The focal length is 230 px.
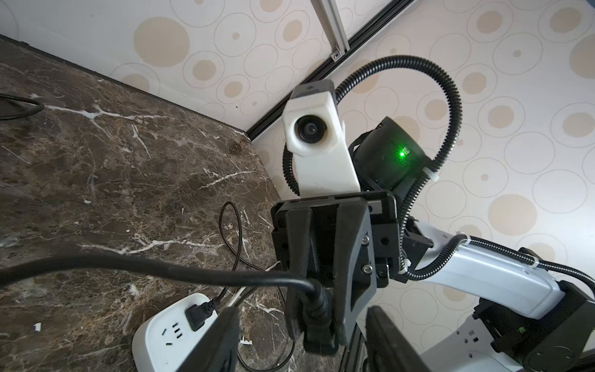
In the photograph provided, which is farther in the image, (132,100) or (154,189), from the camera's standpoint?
(132,100)

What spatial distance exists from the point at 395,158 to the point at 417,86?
0.615 meters

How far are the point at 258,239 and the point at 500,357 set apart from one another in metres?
0.461

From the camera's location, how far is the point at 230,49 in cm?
56.6

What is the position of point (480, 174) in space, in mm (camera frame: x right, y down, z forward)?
(514, -31, 636)

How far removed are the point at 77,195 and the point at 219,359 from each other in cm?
33.4

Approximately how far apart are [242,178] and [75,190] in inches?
14.82

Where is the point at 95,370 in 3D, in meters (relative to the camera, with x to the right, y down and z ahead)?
(-0.196, 0.168, 0.223)

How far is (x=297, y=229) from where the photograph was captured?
0.507 feet

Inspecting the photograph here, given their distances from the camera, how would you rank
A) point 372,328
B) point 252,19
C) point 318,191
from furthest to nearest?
1. point 252,19
2. point 318,191
3. point 372,328

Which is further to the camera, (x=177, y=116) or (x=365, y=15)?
(x=365, y=15)

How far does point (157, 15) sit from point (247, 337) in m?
0.563

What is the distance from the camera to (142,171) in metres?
0.387

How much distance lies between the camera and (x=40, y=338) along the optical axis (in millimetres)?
206

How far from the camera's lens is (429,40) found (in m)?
0.690

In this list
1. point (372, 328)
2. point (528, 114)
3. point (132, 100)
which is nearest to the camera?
point (372, 328)

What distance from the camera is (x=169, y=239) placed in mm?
362

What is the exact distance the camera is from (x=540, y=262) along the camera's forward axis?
0.296 m

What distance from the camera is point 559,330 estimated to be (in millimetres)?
268

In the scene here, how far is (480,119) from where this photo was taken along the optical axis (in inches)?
25.09

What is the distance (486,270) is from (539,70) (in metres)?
0.639

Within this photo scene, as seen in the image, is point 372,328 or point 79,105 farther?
point 79,105

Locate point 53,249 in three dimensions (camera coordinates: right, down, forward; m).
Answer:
(-0.258, 0.063, 0.244)
